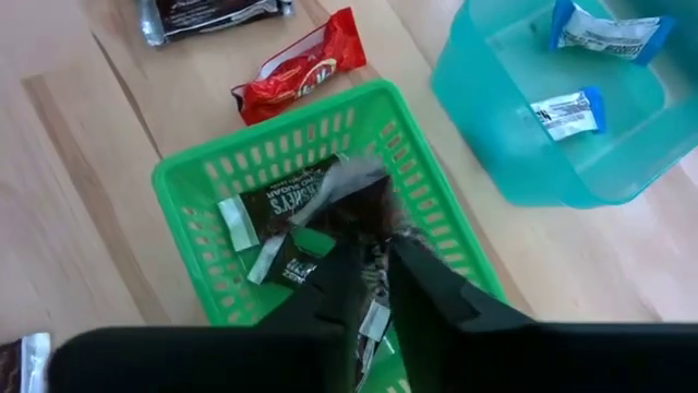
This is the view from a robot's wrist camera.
1. How far forward, along the gripper's axis, is the green basket at column 207, row 174 from the tips of the jaws (cm)? Round it. Just the number.
6
2. quick check: the green basket at column 207, row 174 left or right of the tool tip
left
